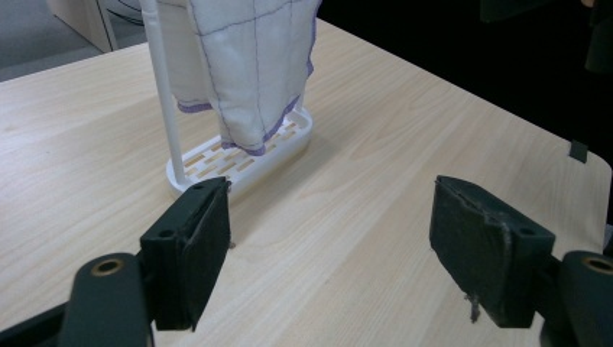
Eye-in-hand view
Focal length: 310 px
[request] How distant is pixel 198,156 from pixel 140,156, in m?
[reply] The distance is about 0.059 m.
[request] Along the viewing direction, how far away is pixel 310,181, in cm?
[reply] I'd estimate 32.0 cm.
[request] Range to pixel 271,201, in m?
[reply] 0.295 m.
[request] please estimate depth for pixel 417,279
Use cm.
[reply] Looks like 26.5 cm.
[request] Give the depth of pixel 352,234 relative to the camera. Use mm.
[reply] Maybe 285 mm.
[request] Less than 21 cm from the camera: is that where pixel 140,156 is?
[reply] No.
